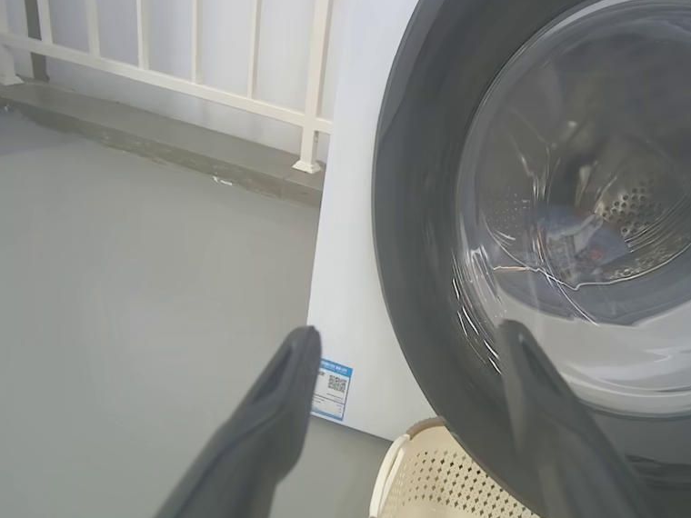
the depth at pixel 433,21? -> About 37.4 centimetres from the camera.
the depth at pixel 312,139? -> About 128.0 centimetres from the camera.
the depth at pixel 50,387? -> About 70.4 centimetres from the camera.
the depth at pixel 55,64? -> About 149.8 centimetres from the camera.
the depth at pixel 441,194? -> About 44.9 centimetres from the camera.
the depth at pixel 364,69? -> About 44.5 centimetres from the camera.
